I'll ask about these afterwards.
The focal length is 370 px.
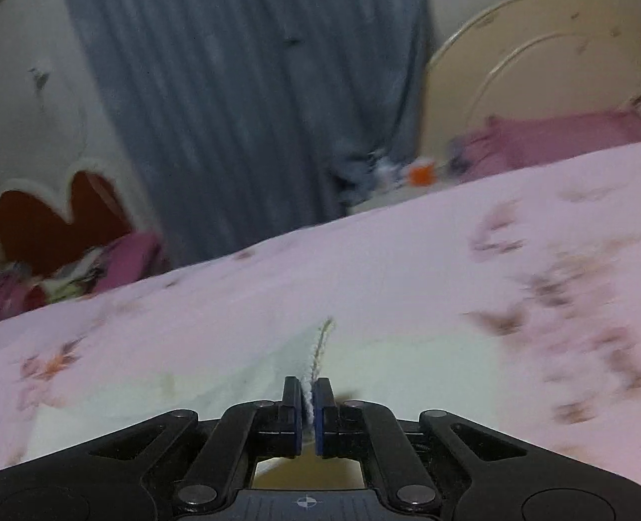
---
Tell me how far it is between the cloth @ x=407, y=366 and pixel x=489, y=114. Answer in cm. 140 cm
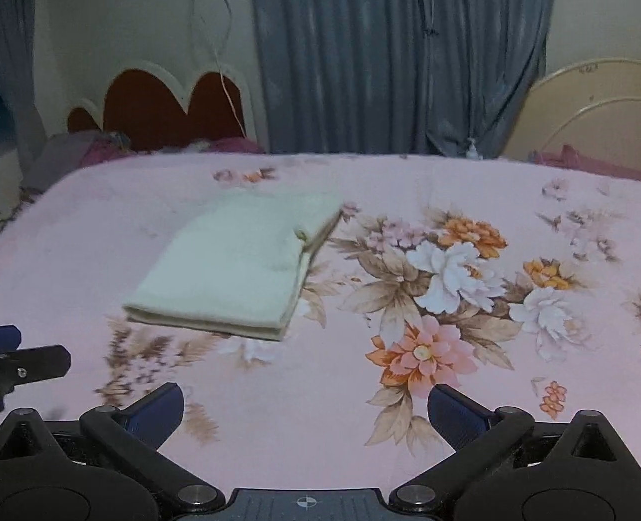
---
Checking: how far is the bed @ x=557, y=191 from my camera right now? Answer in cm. 54 cm
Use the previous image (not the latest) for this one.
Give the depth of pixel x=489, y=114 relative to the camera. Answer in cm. 131 cm
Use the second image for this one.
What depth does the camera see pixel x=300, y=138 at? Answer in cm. 174 cm
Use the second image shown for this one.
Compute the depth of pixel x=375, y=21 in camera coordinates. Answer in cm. 138 cm
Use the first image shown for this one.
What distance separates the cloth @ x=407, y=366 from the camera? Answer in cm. 25 cm
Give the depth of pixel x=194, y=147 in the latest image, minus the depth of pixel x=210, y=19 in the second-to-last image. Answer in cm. 65 cm
